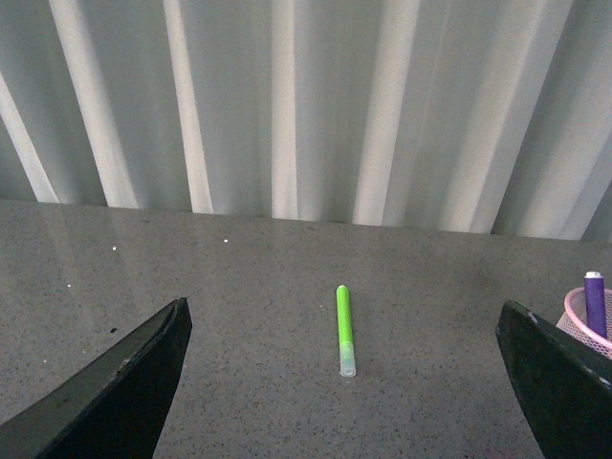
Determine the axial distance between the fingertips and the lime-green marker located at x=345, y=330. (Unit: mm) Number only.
249
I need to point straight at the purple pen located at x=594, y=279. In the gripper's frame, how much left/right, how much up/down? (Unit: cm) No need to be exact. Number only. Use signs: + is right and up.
[28, -16]
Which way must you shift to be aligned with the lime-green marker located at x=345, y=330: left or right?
right
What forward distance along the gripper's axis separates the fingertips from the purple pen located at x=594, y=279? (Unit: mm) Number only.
223
